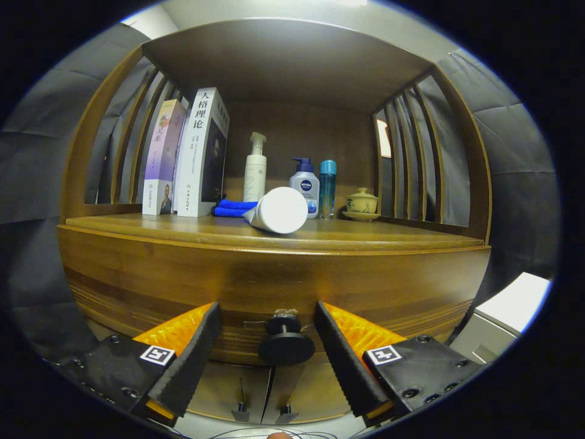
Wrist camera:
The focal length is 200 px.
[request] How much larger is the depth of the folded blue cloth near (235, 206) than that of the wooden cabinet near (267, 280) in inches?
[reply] Approximately 7.0 in.
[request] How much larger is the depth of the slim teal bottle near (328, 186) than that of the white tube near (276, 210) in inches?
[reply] Approximately 10.1 in.
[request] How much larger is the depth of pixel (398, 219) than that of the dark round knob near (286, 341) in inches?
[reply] Approximately 11.8 in.
